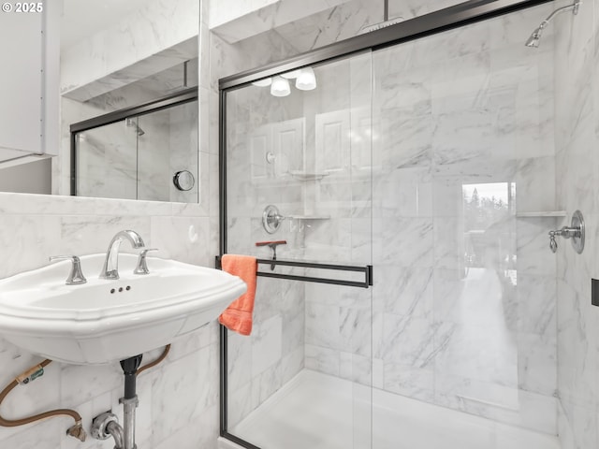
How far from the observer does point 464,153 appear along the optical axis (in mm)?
1743

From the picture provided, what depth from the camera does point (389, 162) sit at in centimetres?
190

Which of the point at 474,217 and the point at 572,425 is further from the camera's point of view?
the point at 474,217

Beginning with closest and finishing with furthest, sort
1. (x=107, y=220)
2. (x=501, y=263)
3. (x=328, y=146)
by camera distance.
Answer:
(x=107, y=220)
(x=328, y=146)
(x=501, y=263)

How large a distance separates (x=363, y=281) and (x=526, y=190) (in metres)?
0.97

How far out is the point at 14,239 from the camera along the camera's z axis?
3.15 feet

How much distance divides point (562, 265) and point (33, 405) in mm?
1963

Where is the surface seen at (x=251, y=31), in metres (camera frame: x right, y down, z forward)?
(-0.24, -0.98, 1.65)

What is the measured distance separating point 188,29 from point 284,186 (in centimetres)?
89

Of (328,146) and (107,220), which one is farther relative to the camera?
(328,146)

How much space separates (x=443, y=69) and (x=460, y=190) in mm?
646

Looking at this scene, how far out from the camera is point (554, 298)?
1471mm

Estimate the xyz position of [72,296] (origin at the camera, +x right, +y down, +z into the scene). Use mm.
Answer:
(-661, 209, 950)

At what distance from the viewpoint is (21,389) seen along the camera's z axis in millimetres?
958

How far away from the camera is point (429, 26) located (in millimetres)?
1170

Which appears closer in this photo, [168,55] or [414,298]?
[168,55]

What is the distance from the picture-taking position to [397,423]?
1.74 m

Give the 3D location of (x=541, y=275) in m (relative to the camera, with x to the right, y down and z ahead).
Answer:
(1.12, 0.24, 1.51)

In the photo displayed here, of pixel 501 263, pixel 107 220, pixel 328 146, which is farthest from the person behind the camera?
pixel 501 263

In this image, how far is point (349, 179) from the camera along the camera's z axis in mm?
1357

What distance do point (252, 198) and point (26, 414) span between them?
110 cm

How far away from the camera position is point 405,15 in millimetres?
1820

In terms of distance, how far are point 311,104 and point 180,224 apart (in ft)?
2.57
